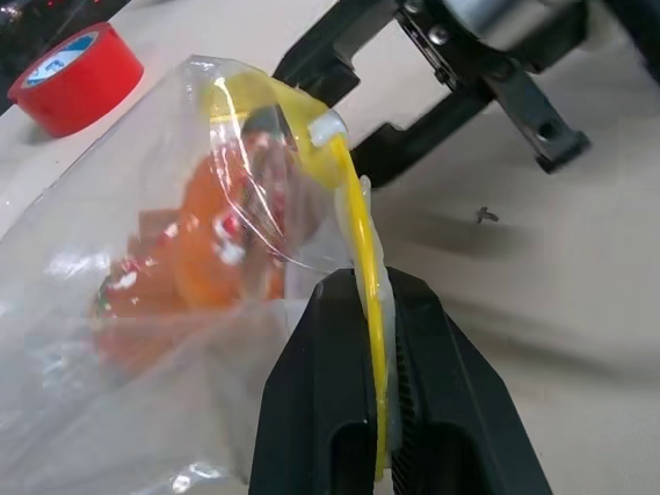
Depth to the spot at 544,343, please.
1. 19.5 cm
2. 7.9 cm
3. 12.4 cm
3. 12.4 cm
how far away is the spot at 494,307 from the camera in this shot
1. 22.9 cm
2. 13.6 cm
2. 13.6 cm
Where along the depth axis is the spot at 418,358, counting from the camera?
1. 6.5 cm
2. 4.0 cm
1. 6.5 cm
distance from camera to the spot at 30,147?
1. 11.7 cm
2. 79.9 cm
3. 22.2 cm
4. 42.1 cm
4. 42.1 cm
